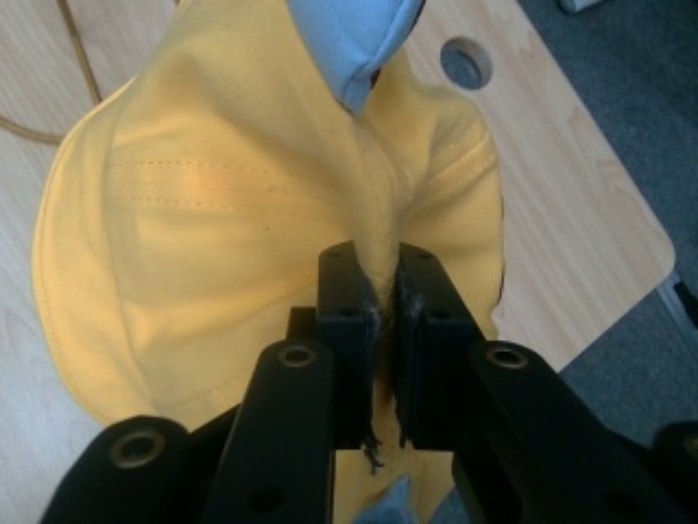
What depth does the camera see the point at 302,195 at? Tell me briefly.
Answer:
The point at 302,195 sits about 12.5 centimetres away.
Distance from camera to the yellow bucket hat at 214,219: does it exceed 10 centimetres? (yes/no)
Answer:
yes
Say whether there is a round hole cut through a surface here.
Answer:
Yes, there is a round hole near the top right.
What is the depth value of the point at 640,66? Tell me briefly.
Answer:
Approximately 134.3 centimetres.
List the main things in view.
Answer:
Yellow and blue fabric hat, wooden tabletop, brown cord, blue-grey carpet, black gripper
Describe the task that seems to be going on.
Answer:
The gripper seems to be picking up or moving a fabric hat.
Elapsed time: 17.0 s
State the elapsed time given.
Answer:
17.0 s
